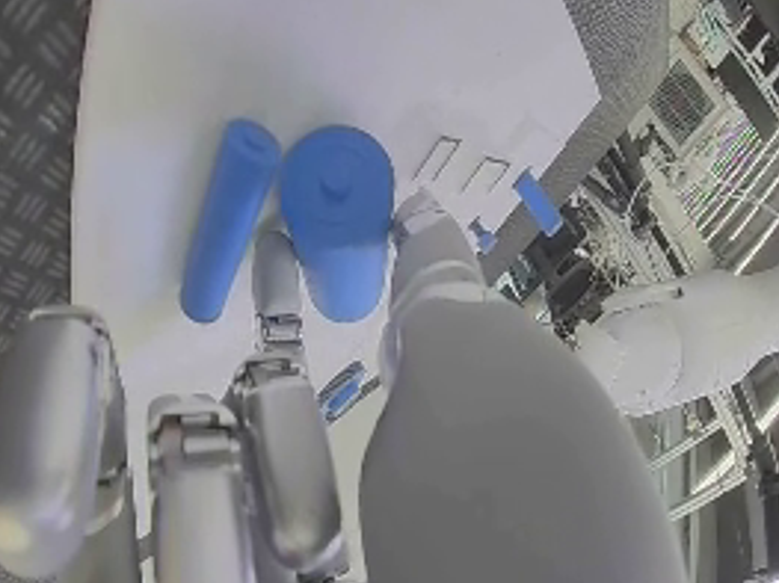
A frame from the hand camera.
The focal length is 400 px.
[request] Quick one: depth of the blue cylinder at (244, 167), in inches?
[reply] 3.6 in
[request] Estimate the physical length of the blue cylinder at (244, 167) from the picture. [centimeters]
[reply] 5.3 cm
